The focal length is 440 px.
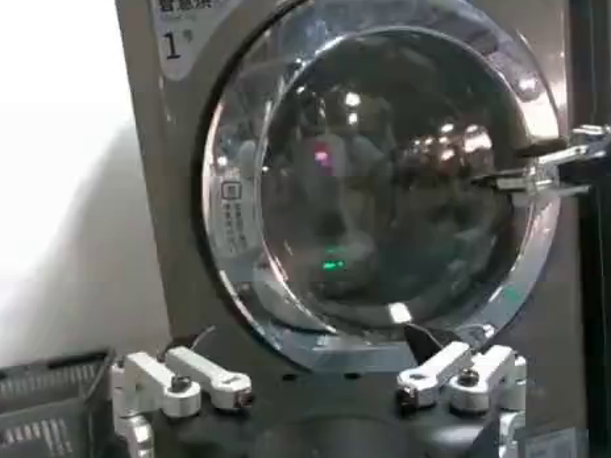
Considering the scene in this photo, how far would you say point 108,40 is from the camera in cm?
135.5

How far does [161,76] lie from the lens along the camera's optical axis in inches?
21.97

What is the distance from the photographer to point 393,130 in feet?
2.17

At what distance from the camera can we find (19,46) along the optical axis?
1291 mm

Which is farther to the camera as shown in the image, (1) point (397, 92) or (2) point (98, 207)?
(2) point (98, 207)

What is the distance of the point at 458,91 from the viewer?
652 mm

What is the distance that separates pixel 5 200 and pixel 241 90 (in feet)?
3.75

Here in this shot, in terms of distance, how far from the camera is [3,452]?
2.708 ft

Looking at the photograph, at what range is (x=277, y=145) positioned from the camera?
60.0cm

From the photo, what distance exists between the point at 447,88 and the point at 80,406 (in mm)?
867

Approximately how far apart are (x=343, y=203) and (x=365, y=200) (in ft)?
0.12

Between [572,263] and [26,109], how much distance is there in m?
1.49

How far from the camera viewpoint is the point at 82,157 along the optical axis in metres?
1.36

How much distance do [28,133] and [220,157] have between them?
42.97 inches

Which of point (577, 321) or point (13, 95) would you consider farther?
point (13, 95)

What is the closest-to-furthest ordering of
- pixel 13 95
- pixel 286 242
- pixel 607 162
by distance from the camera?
1. pixel 607 162
2. pixel 286 242
3. pixel 13 95

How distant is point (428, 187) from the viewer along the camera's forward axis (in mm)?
680

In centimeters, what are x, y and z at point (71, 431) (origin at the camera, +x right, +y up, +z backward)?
(-46.0, -39.8, -83.3)

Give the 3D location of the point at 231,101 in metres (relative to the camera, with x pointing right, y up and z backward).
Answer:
(-0.095, 0.161, -0.552)

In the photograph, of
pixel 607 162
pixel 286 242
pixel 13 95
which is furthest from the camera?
pixel 13 95

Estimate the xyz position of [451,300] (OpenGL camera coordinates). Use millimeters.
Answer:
(227, -112, -682)

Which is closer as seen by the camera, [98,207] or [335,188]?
[335,188]

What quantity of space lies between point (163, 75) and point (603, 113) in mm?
701
